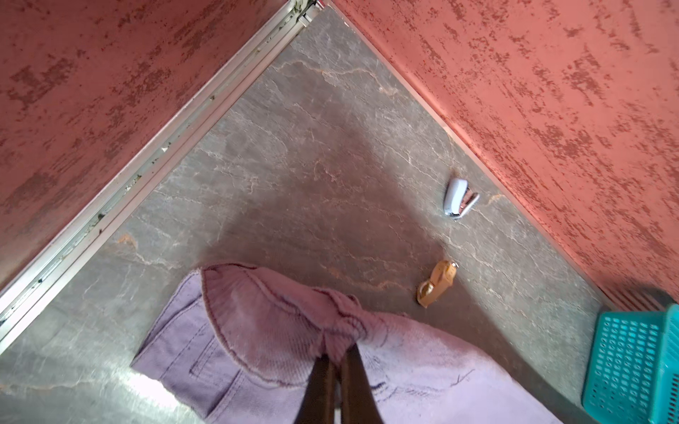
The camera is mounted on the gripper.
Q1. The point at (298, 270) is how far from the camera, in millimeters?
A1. 316

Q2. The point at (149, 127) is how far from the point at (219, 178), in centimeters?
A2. 10.6

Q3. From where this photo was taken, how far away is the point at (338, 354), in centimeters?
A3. 8.1

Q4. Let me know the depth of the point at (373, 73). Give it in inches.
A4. 15.1

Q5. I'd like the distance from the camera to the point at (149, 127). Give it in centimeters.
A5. 29.5

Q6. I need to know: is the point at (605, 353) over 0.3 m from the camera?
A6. Yes.

